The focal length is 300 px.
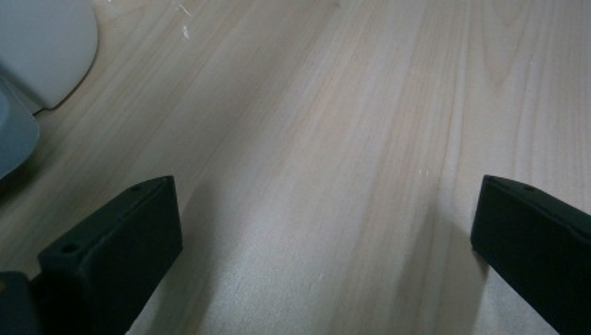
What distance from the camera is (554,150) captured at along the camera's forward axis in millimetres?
115

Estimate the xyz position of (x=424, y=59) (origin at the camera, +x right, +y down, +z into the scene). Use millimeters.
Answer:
(58, -48, 135)

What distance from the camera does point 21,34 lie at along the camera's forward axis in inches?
3.77

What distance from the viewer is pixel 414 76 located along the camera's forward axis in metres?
0.130

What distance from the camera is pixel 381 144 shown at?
0.115 m

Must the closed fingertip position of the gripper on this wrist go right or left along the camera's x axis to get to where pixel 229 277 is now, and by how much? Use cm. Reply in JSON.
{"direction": "left", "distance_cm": 3.0}

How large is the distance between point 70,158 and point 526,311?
161 mm

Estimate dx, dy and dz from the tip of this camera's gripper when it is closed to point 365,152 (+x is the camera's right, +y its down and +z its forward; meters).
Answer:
(0.017, -0.013, 0.000)

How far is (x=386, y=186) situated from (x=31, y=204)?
0.123m

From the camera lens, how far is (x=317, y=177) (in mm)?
109

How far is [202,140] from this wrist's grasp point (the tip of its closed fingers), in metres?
0.048

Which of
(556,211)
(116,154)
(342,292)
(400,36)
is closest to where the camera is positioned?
(556,211)

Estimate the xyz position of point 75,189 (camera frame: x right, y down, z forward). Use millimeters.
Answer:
(-77, 8, 106)

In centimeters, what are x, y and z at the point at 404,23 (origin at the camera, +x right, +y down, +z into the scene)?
(5.3, -7.0, 14.5)

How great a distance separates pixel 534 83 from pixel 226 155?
0.438 feet

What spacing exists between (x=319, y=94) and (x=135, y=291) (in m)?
0.095

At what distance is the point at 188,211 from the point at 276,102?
5.4 cm

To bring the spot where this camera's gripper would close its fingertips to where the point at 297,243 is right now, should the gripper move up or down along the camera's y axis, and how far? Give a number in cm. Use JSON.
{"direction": "down", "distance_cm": 1.7}

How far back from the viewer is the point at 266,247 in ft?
0.320

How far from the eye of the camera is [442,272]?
95mm

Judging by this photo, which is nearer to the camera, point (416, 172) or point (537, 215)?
point (537, 215)

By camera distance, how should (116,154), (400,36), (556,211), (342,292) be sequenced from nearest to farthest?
(556,211)
(342,292)
(116,154)
(400,36)

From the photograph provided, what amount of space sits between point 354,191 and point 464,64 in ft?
0.267

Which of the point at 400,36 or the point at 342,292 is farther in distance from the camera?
the point at 400,36

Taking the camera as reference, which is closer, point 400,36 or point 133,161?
point 133,161

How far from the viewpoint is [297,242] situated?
9.8 cm

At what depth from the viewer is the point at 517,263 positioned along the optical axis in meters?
0.072
